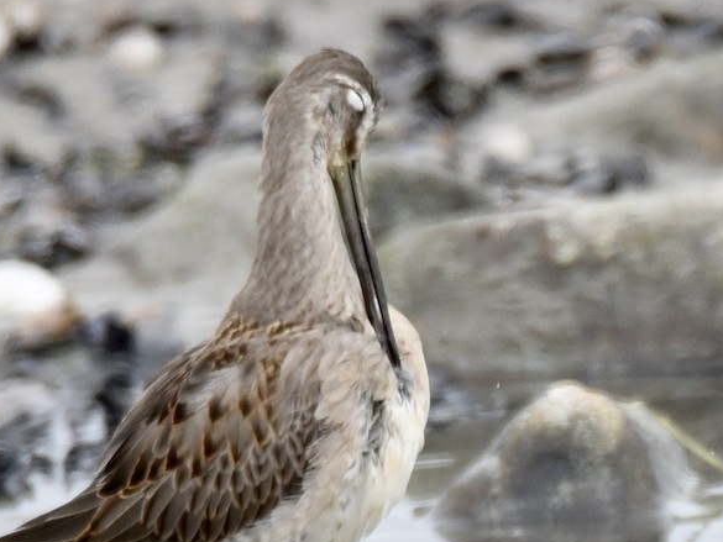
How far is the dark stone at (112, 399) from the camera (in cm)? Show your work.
Endpoints: (127, 371), (108, 434)
True size ≈ 29.4 cm
Size in pixels = √((127 − 108)² + (434 − 371)²) = 66 px
Focal length ≈ 2260 px
Distance = focal length × true size / size in pixels = 2260 × 29.4 / 66 = 1006.7 cm
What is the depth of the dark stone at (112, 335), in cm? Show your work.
Endpoints: (81, 334), (137, 334)
True size ≈ 26.8 cm
Size in pixels = 137 − 81 = 56 px
Distance = focal length × true size / size in pixels = 2260 × 26.8 / 56 = 1081.6 cm
